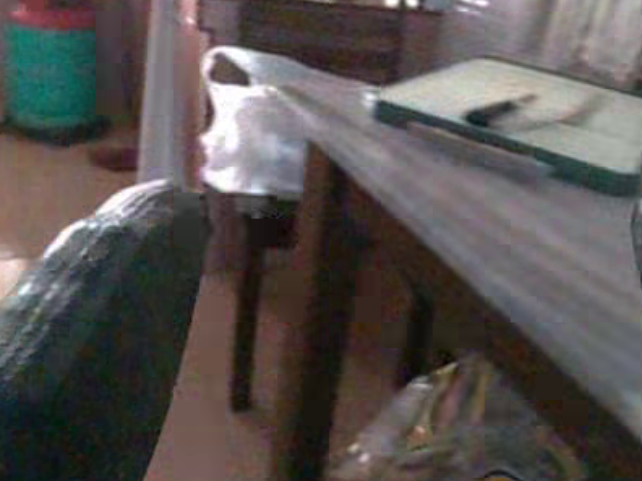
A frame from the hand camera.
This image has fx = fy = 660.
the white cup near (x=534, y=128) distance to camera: White cup not found
